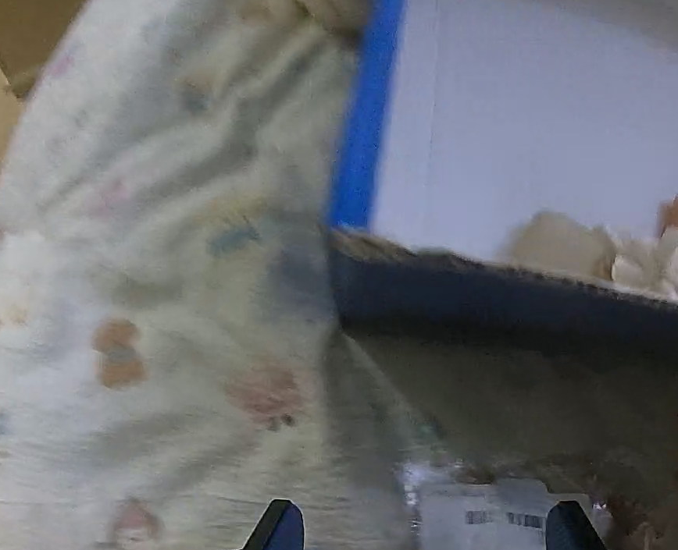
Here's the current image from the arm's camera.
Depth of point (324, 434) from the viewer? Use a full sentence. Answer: Point (324, 434) sits 15.0 cm from the camera.
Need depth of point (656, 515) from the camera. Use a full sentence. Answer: Point (656, 515) appears at a camera distance of 13.5 cm.
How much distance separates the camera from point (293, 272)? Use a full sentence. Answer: From the lens, point (293, 272) is about 17.2 cm away.
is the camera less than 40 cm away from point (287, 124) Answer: yes
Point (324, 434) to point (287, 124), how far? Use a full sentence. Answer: Measured in 3D, the distance from point (324, 434) to point (287, 124) is 13.4 cm.
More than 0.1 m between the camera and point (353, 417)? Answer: yes
